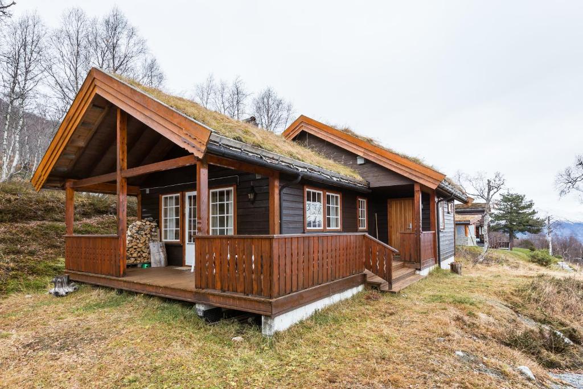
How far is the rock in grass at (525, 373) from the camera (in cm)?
365.2
